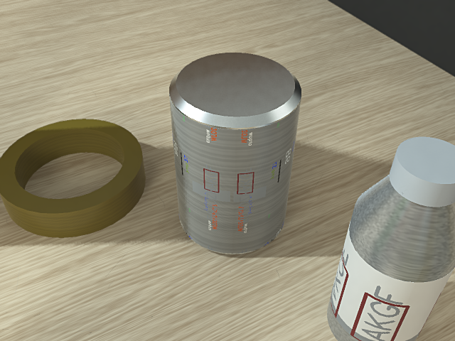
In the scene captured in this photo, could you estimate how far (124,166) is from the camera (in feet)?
1.144

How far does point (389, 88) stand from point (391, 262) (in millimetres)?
295

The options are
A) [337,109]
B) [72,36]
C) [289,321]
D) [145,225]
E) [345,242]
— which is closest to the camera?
[345,242]

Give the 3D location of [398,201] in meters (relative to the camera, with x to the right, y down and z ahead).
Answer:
(0.073, 0.013, 0.210)

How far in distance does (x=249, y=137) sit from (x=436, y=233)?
0.099 metres

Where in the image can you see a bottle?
(397, 247)

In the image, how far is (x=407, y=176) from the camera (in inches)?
7.86

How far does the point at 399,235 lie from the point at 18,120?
13.48 inches

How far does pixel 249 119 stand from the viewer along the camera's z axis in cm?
24.9

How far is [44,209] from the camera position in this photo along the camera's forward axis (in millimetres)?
317

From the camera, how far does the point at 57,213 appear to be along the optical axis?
0.315 m

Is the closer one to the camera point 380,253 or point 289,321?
point 380,253

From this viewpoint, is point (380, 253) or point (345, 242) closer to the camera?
point (380, 253)

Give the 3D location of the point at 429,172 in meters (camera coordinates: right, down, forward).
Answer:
(0.081, 0.001, 0.198)

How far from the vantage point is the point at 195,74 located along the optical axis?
0.278 m

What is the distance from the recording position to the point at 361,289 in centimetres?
23.9

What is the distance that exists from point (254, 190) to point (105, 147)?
15.8 centimetres

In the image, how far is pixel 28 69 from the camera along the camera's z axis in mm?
490
